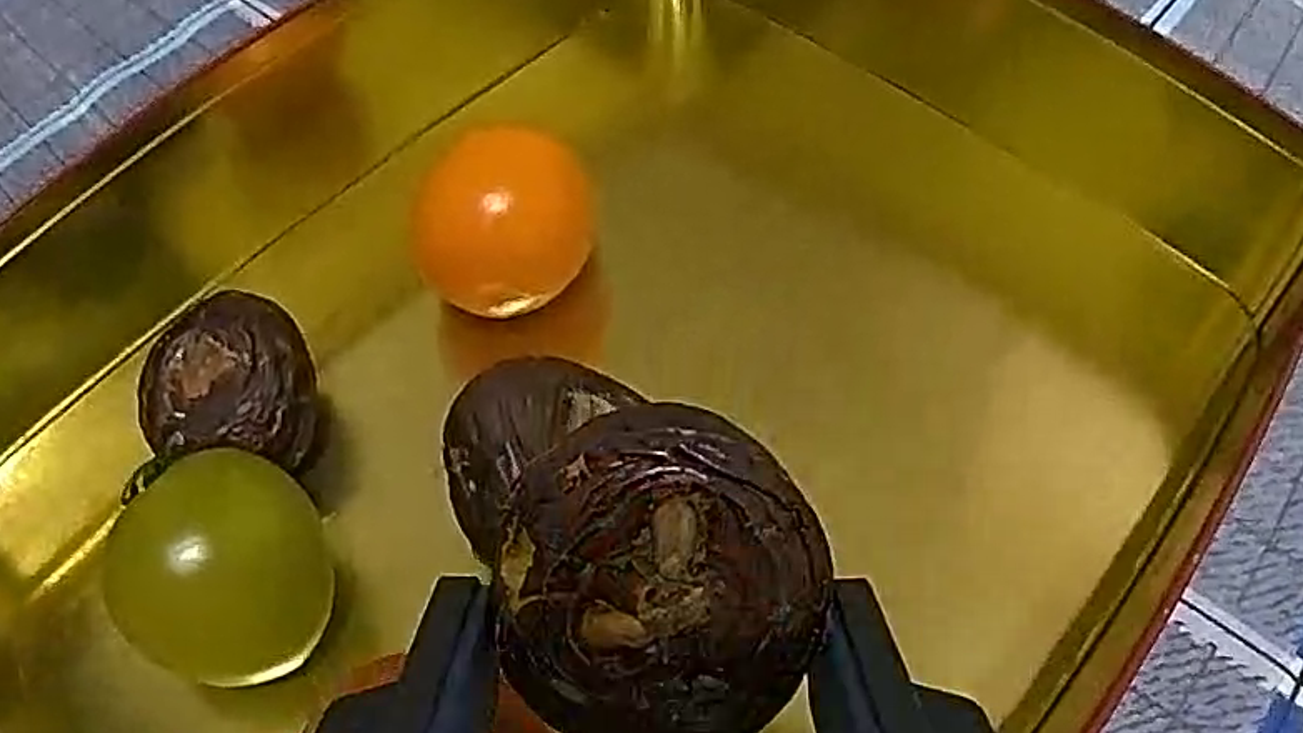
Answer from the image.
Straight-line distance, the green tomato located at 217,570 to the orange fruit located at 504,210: 7.8 centimetres.
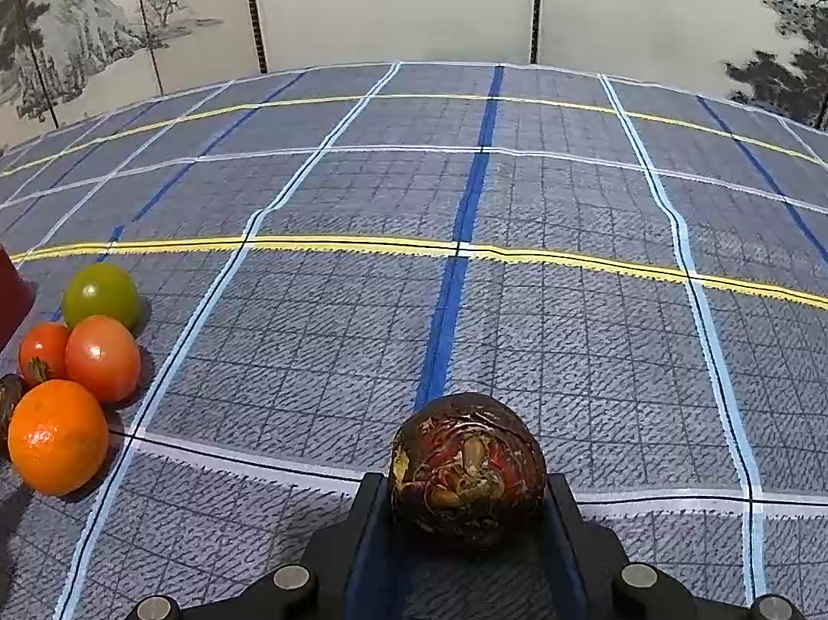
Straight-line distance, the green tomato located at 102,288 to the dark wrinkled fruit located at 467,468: 16.3 centimetres.
